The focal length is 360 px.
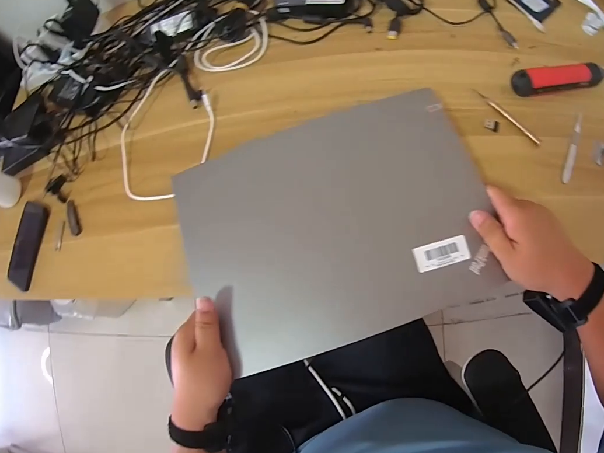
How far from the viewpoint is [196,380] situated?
314 mm

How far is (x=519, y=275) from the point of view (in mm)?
300

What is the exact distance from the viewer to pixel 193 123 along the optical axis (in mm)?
467

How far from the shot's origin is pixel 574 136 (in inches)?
14.59

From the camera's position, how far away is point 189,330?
1.113ft

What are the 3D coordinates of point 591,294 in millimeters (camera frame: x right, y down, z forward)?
(284, 61, 264)

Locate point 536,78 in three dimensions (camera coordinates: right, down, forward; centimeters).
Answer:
(29.4, -19.7, 36.1)

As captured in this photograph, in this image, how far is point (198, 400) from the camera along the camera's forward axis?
1.021ft

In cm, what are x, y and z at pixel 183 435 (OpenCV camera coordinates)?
(-12.3, 20.7, 30.5)

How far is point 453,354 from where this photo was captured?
0.964 metres

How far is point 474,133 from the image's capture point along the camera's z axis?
396 mm

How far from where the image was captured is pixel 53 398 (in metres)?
1.138
